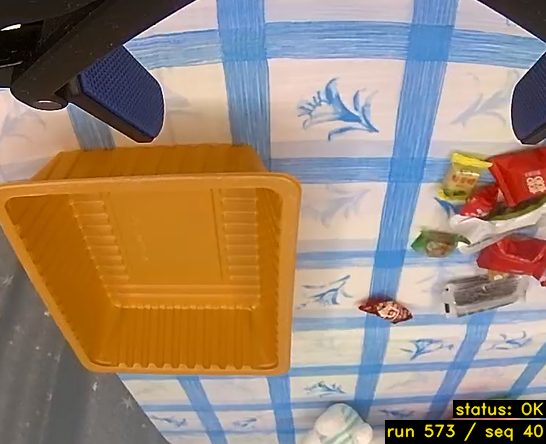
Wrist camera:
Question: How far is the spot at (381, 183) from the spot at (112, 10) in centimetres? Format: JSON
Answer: {"answer_cm": 35.6}

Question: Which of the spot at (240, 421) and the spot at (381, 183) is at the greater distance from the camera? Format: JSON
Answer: {"answer": "spot at (240, 421)"}

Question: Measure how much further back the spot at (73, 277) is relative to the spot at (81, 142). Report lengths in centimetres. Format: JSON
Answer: {"answer_cm": 7.1}

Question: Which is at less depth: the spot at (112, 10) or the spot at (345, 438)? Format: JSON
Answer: {"answer": "spot at (112, 10)"}

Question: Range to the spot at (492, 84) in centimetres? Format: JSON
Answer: {"answer_cm": 33.2}

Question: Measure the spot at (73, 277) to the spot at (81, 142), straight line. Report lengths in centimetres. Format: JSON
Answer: {"answer_cm": 13.1}

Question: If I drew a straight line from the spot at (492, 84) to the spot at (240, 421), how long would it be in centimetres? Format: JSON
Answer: {"answer_cm": 61.7}

